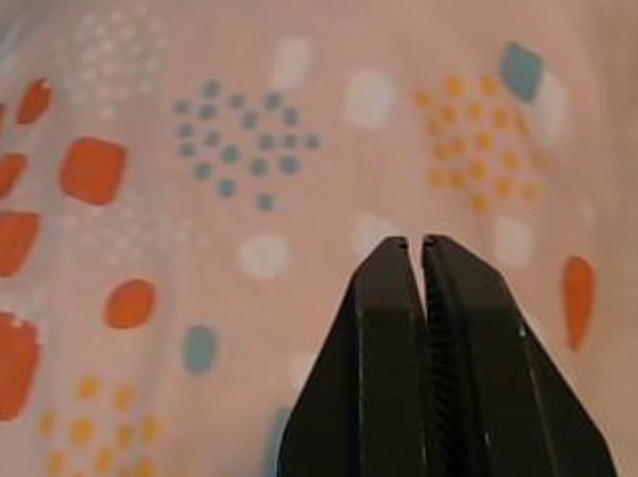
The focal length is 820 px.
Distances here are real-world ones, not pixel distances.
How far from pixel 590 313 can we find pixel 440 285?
0.260 m

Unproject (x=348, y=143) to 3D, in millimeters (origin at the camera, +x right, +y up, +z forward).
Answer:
(11, 35, 300)

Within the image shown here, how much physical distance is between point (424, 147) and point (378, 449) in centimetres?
23.8

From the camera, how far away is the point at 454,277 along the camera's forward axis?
92 millimetres

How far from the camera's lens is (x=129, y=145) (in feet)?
1.055

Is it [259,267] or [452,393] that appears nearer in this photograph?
[452,393]

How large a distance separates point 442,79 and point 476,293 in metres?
0.236

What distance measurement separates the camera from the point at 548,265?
12.23 inches

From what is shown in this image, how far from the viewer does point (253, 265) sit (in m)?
0.282

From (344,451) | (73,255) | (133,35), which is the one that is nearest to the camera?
(344,451)

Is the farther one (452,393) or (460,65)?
(460,65)

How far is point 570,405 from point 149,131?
10.49 inches

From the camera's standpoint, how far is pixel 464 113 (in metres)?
0.311

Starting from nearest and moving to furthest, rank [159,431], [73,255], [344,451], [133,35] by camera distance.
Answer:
1. [344,451]
2. [159,431]
3. [73,255]
4. [133,35]

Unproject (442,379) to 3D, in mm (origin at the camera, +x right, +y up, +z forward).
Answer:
(13, -15, 86)

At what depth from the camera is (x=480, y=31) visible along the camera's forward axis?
1.066ft

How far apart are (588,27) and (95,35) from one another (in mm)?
221

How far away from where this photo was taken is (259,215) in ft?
0.950

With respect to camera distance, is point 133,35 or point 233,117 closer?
point 233,117

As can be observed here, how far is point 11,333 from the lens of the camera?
0.294 metres

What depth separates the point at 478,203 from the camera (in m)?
0.302

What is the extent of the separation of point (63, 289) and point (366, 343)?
23.5 centimetres

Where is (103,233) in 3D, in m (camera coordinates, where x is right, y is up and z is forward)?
(-0.079, 0.002, 0.303)
